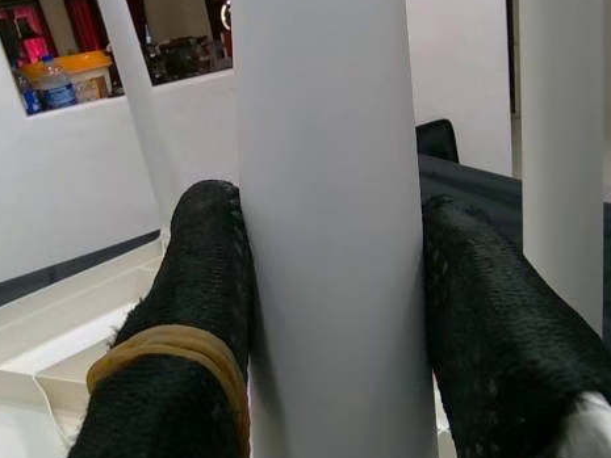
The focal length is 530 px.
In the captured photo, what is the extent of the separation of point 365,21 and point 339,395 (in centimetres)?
5.5

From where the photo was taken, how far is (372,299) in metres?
0.080

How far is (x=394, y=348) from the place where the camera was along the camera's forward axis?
82 millimetres

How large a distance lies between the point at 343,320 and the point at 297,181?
0.071 ft

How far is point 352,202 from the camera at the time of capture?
7.8 cm

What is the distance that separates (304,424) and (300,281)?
23mm

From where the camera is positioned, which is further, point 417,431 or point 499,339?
point 417,431

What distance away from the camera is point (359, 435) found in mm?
82

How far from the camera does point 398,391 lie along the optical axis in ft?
0.273

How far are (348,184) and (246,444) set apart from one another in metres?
0.037

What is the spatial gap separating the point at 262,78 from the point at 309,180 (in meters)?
0.017

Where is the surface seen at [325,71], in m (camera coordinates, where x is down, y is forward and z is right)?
(-0.023, 0.075, 0.003)

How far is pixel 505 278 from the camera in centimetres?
6.9

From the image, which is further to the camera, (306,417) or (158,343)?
(306,417)

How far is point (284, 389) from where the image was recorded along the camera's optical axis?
0.084 meters

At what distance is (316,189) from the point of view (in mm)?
77

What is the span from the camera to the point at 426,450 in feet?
0.296

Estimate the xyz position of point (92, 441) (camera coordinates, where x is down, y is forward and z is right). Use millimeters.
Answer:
(23, 59, -23)

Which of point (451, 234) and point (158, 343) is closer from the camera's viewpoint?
point (158, 343)

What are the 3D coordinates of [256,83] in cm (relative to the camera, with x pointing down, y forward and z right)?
(-2.2, 8.0, -0.8)
